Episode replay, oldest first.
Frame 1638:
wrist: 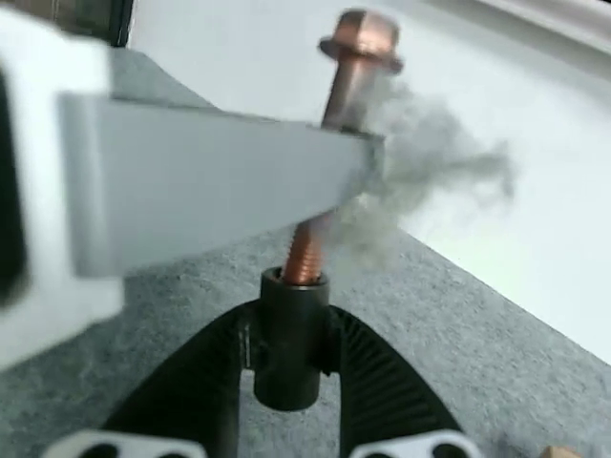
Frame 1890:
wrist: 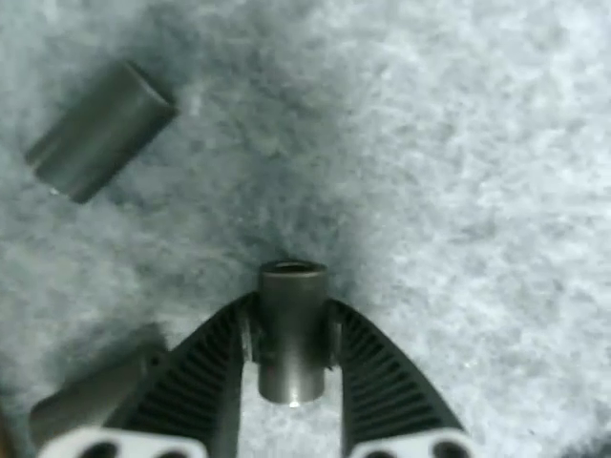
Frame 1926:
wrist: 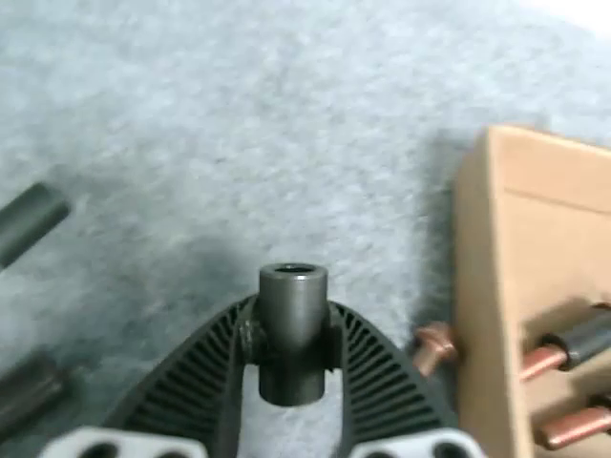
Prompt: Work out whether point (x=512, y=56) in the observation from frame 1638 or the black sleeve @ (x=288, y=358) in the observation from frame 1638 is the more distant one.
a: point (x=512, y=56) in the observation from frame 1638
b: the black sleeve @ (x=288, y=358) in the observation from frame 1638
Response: a

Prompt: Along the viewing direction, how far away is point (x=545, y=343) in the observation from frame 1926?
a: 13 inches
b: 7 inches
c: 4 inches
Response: b

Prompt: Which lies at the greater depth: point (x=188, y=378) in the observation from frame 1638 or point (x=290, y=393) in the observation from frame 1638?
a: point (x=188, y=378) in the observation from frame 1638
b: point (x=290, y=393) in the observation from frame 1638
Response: b

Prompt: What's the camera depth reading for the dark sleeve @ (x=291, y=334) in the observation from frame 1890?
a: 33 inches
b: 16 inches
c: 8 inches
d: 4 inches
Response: d

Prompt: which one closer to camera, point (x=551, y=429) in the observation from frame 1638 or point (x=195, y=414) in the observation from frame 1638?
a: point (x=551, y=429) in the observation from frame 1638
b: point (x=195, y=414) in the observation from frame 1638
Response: b

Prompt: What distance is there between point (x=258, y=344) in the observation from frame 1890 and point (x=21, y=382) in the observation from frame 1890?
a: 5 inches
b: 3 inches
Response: b

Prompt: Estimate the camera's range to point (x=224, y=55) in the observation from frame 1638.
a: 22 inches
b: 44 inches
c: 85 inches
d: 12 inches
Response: a

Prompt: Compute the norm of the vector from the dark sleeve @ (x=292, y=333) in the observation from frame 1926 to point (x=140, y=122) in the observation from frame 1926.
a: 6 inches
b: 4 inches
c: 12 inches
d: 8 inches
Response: a

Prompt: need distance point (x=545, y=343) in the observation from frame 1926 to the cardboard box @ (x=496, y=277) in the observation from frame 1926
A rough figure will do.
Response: 2 inches

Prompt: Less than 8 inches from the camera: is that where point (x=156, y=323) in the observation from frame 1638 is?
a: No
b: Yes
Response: a

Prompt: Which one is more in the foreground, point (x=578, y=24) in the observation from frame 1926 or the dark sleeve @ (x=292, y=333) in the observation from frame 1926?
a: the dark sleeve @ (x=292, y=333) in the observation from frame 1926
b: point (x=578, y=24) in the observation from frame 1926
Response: a

